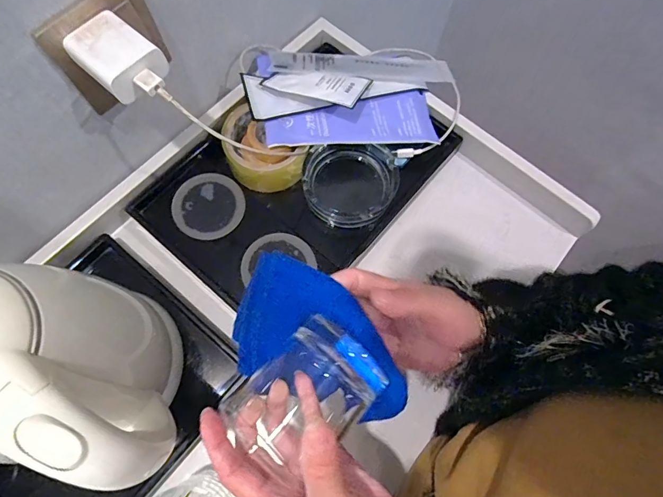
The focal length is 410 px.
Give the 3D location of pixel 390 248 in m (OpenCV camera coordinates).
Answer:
(0.067, 0.000, 0.460)

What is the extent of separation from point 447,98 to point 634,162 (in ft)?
2.068

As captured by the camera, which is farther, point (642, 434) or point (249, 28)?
point (249, 28)

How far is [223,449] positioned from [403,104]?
0.390 metres

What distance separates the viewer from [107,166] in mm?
409

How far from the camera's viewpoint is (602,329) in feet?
0.773

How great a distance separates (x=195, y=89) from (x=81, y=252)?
209mm

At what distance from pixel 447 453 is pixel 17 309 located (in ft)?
0.976

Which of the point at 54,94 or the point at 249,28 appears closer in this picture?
the point at 54,94

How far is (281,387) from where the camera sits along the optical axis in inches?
11.38

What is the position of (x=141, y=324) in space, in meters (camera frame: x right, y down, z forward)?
(-0.167, 0.067, 0.357)

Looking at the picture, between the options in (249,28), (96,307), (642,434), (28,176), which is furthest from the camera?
(249,28)

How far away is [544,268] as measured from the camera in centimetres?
47.2

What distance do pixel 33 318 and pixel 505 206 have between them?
1.535 feet

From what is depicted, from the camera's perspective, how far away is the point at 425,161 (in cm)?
50.3

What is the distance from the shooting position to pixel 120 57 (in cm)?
28.4

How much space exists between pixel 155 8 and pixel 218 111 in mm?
131

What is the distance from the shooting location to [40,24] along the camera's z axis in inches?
10.98

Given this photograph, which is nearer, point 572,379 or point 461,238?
point 572,379

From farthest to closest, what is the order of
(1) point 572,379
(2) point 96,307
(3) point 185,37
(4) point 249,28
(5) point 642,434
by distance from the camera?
(4) point 249,28, (3) point 185,37, (2) point 96,307, (1) point 572,379, (5) point 642,434

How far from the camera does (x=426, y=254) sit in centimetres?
46.2

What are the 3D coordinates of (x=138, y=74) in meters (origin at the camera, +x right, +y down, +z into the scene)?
(-0.136, -0.122, 0.287)

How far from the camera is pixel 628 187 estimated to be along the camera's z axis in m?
0.915
